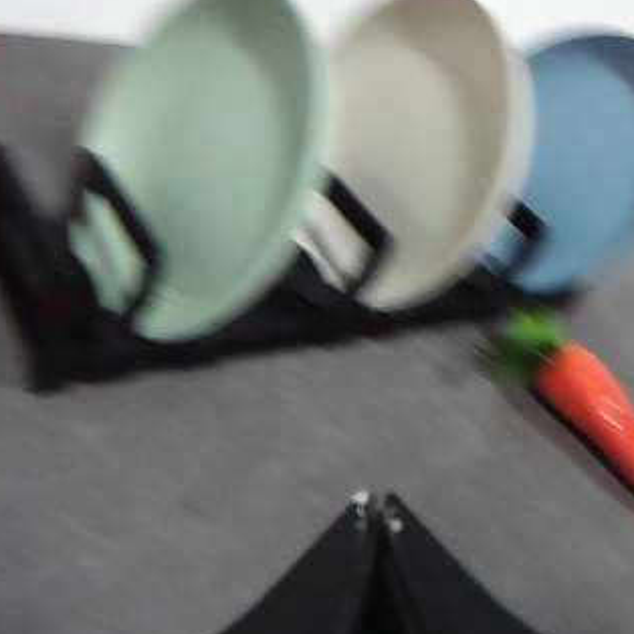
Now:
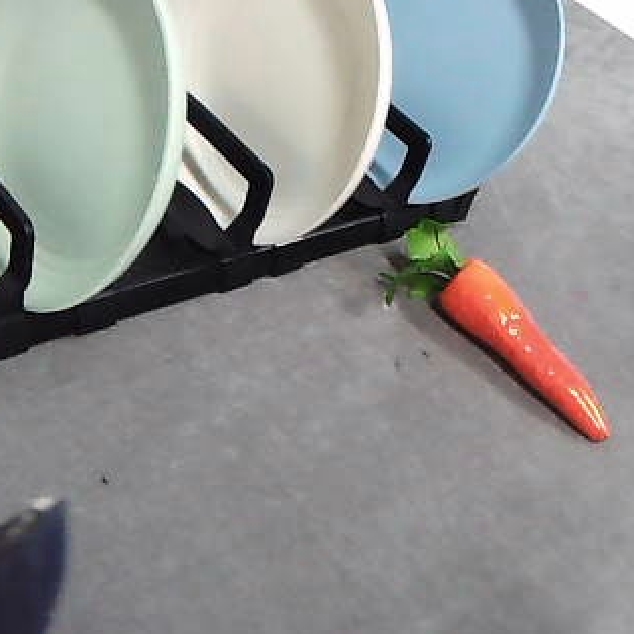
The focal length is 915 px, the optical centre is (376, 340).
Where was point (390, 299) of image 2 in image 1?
[485, 374]
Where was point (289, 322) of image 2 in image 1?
[383, 383]
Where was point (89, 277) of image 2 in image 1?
[202, 314]
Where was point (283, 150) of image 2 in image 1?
[404, 221]
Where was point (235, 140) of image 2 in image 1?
[360, 205]
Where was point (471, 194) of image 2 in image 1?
[576, 286]
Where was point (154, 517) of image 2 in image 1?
[232, 549]
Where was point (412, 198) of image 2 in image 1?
[519, 283]
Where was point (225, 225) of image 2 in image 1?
[335, 284]
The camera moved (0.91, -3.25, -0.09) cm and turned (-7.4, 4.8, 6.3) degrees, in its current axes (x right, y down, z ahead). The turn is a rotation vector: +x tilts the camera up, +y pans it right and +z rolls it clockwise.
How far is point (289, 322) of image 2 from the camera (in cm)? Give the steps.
In image 1: (383, 383)
Lens distortion: small
Without the rotation = (383, 383) rotated by (7.4, -4.8, -6.3) degrees = (304, 268)
Parallax in y = 268 - 322 = -54 px
Pixels from centre = 268 - 340 = -72 px
Depth = (focal length · move down - pixels from centre · move ahead) / parallax = (915 · (-3.25) - (-72) · (-0.09)) / (-54) = (-2973.75 - 6.48) / (-54) = -2980.23 / (-54) = 55.2 cm
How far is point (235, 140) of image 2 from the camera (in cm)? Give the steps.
In image 1: (360, 205)
Lens distortion: small
Without the rotation = (360, 205) rotated by (7.4, -4.8, -6.3) degrees = (260, 87)
Parallax in y = 87 - 140 = -53 px
Pixels from centre = 87 - 340 = -253 px
Depth = (focal length · move down - pixels from centre · move ahead) / parallax = (915 · (-3.25) - (-253) · (-0.09)) / (-53) = (-2973.75 - 22.77) / (-53) = -2996.52 / (-53) = 56.5 cm
